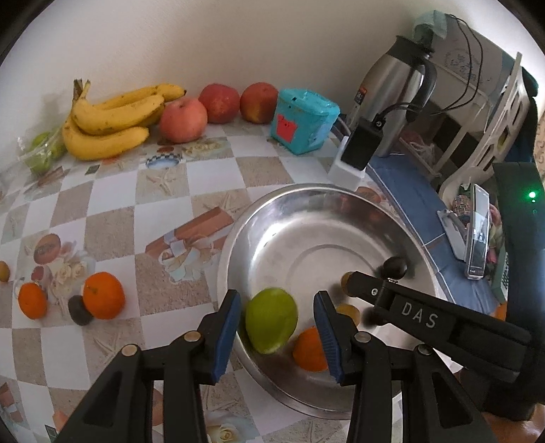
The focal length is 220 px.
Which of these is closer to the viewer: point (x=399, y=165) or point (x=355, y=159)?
point (x=355, y=159)
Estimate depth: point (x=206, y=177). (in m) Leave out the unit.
0.255
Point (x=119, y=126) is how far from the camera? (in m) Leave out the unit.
0.232
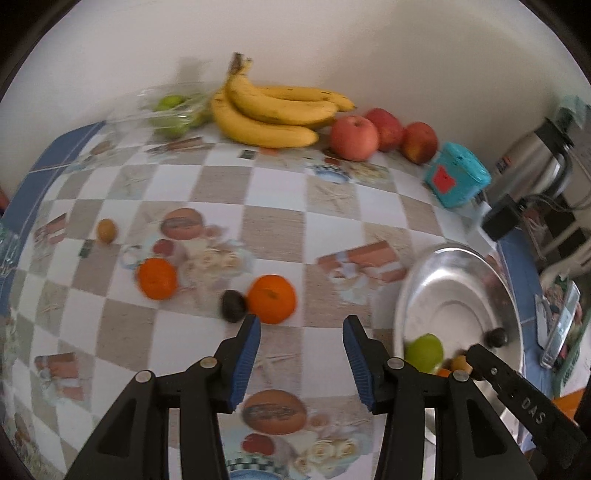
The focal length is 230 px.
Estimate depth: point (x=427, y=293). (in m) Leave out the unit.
0.224
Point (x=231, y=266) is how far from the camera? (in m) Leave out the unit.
0.205
